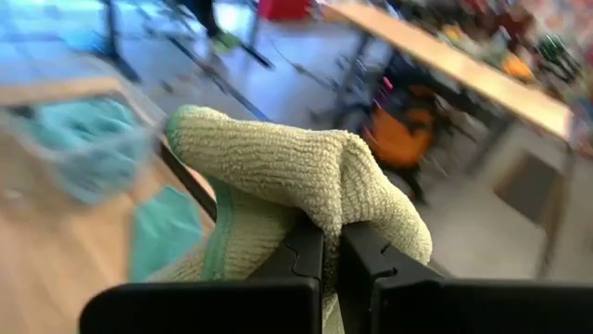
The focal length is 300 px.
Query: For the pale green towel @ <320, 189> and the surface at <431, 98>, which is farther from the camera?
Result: The surface at <431, 98>.
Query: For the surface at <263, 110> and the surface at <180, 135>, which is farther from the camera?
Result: The surface at <263, 110>.
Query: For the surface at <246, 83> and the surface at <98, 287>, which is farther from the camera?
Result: The surface at <246, 83>.
